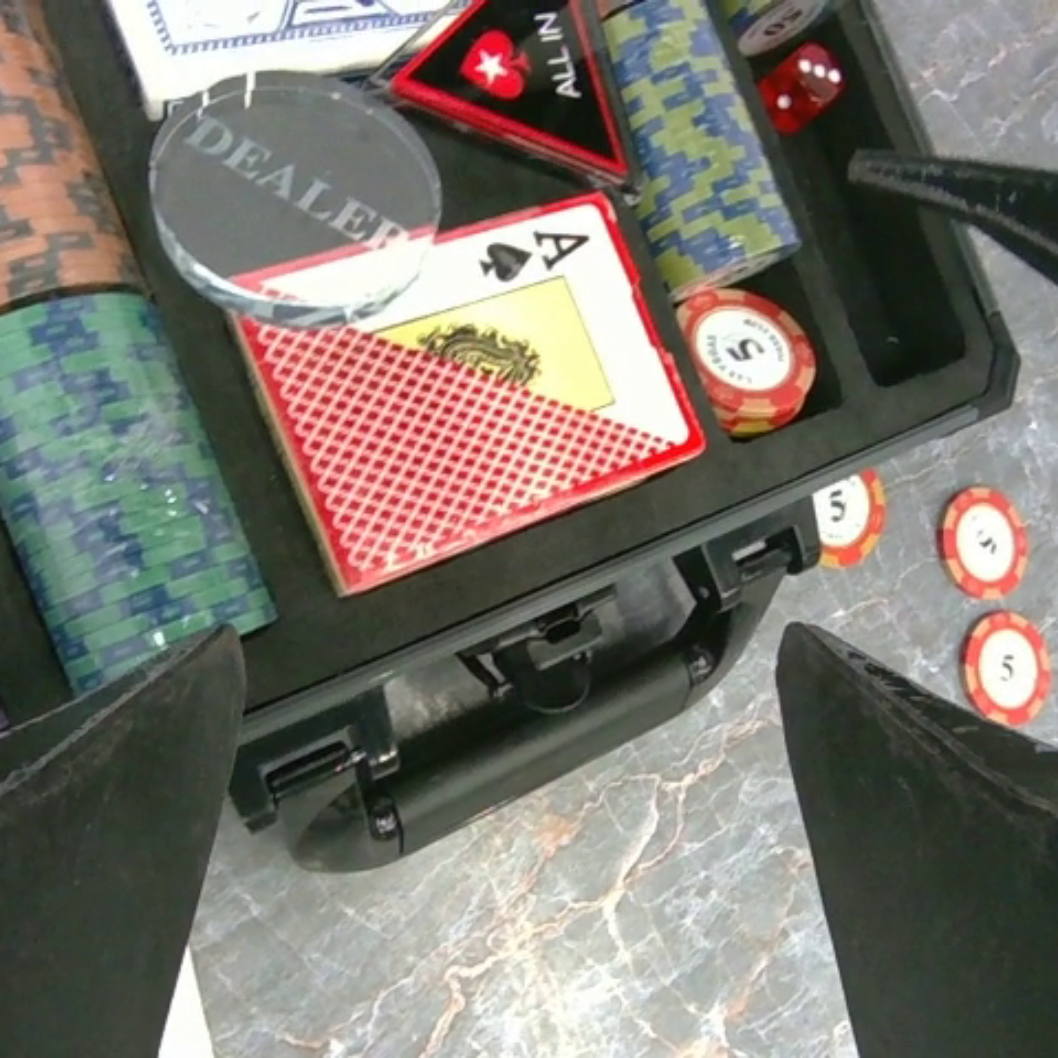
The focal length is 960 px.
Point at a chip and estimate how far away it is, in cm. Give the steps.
Pixel: (984, 530)
Edges: (983, 488), (983, 598)
Apparent size = 598 − 488 = 110 px
True size ≈ 3.9 cm
Depth = focal length × true size / apparent size = 960 × 3.9 / 110 = 34.0 cm
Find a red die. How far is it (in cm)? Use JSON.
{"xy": [801, 87], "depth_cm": 27.2}
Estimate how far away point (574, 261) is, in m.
0.215
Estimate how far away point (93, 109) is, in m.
0.191
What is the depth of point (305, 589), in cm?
19.2
